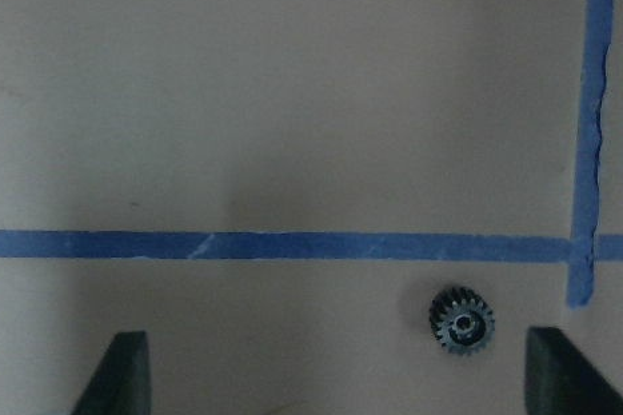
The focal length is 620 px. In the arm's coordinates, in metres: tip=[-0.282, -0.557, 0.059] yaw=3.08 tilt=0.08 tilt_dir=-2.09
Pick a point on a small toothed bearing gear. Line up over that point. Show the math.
Small toothed bearing gear: at (460, 315)
Going straight down, the gripper lands at: (314, 270)
Error right in the image ~ 0.052 m
Error up in the image ~ -0.016 m
Image right, in the arm's axes = (cos(yaw), sin(yaw)) = (cos(3.08), sin(3.08)) = (-0.998, 0.062)
Image up, in the arm's axes = (-sin(yaw), cos(yaw)) = (-0.062, -0.998)
Move = error right * image right + error up * image up = 0.052 * (-0.998, 0.062) + (-0.016) * (-0.062, -0.998) = (-0.051, 0.019) m
Target = tip + move = (-0.282, -0.557) + (-0.051, 0.019) = (-0.333, -0.538) m
Distance to move = sqrt((-0.051)**2 + 0.019**2) = 0.054 m
Already lined up (within 0.02 m)? 0.054 >= 0.02, so no
